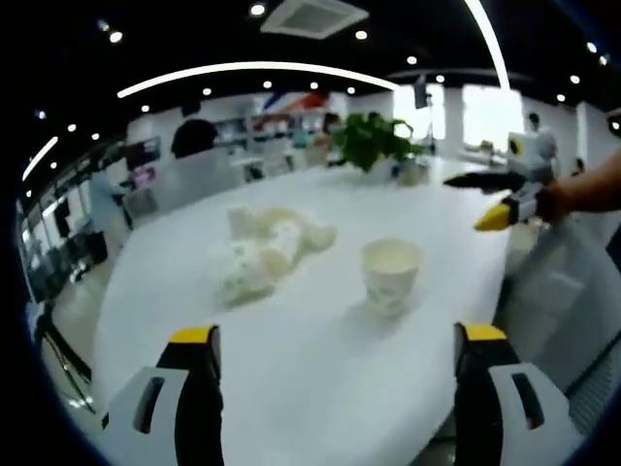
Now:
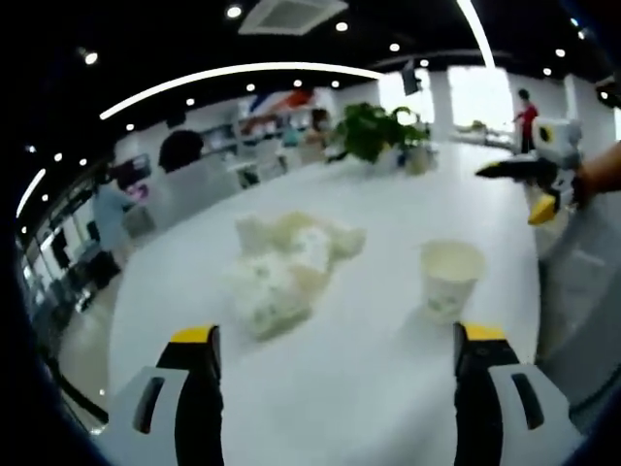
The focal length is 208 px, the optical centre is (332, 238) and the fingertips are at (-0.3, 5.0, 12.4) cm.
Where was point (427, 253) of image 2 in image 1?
[369, 248]
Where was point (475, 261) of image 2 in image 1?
[414, 256]
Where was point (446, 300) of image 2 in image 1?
[382, 290]
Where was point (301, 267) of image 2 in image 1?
[272, 252]
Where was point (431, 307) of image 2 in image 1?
[372, 298]
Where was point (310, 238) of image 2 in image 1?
[285, 229]
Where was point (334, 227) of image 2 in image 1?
[308, 222]
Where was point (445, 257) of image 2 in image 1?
[386, 252]
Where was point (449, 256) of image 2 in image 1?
[390, 251]
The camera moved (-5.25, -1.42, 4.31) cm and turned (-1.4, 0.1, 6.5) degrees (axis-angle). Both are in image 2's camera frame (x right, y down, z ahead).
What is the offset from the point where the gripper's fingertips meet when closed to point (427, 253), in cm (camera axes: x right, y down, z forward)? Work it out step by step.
Match in image 1: (369, 248)
Lens distortion: too large to triangulate
Estimated depth ≈ 20.4 cm
Right of the camera ≈ 10.1 cm
Down from the camera ≈ 1.6 cm
From the fingertips = (right, down, depth) − fingertips = (10.1, 1.6, 20.4) − (-0.3, 5.0, 12.4) = (10.4, -3.4, 8.0) cm
Between the fingers? no
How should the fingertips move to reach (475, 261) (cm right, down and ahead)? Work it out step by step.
Match in image 1: (414, 256)
Lens distortion: too large to triangulate
Estimated depth ≈ 17.4 cm
Right of the camera ≈ 14.7 cm
Down from the camera ≈ 2.3 cm
From the fingertips = (right, down, depth) − fingertips = (14.7, 2.3, 17.4) − (-0.3, 5.0, 12.4) = (15.0, -2.7, 5.0) cm
Between the fingers? no
